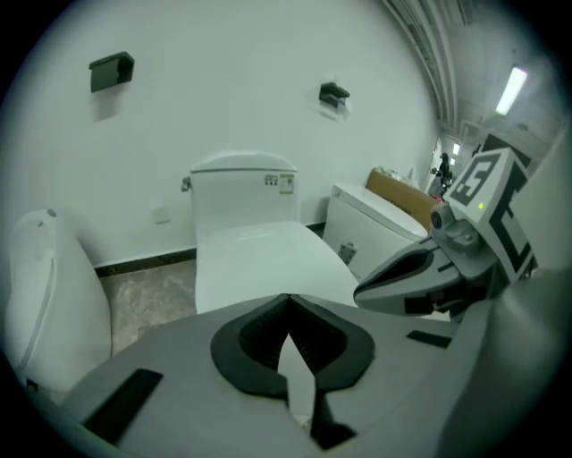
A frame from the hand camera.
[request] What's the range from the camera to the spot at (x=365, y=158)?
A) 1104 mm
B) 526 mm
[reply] A) 1104 mm
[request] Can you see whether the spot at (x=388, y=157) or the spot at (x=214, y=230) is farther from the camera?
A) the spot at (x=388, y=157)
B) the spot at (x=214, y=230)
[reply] A) the spot at (x=388, y=157)
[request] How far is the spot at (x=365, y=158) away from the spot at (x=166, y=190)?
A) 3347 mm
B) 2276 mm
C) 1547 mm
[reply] C) 1547 mm
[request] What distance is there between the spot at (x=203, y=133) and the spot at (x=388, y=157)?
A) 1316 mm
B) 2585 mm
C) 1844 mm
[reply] C) 1844 mm
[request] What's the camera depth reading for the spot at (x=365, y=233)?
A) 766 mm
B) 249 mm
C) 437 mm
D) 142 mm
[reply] A) 766 mm
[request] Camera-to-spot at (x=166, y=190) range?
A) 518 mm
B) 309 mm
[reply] A) 518 mm
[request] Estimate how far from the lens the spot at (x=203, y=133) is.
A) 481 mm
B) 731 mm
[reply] A) 481 mm
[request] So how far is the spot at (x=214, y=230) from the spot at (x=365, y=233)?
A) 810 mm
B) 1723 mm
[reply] A) 810 mm
